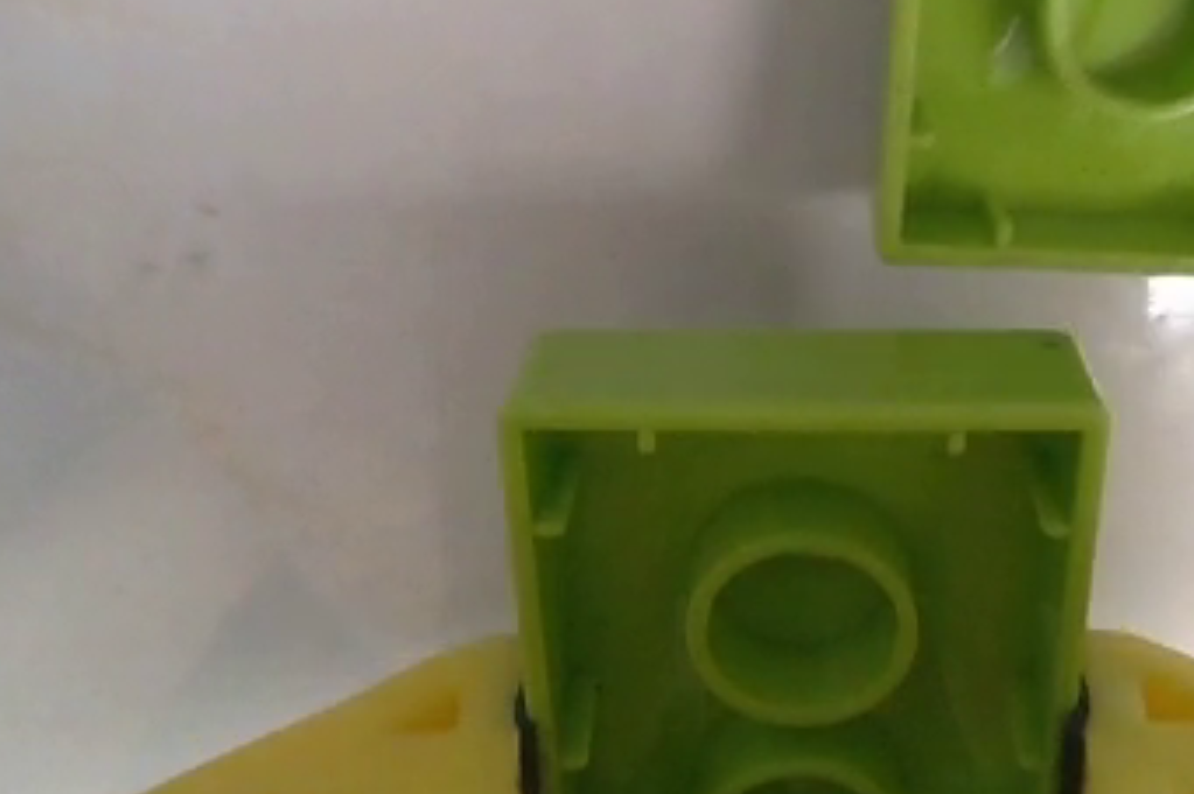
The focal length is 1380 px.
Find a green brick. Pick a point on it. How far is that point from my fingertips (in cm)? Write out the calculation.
Where the fingertips would meet: pixel (809, 720), depth ~ 9.4 cm
Green brick: pixel (803, 550), depth ~ 7.8 cm
Ahead = object depth - fingertip depth = 7.8 - 9.4 = -1.6 cm
Right of the fingertips ~ -0.1 cm
Down from the fingertips ~ -1.5 cm
Distance = sqrt(ahead**2 + right**2 + down**2) = sqrt((-1.6)**2 + (-0.1)**2 + (-1.5)**2) = 2.2 cm
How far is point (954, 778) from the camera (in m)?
0.072
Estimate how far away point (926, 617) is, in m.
0.083
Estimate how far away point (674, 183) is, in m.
0.098
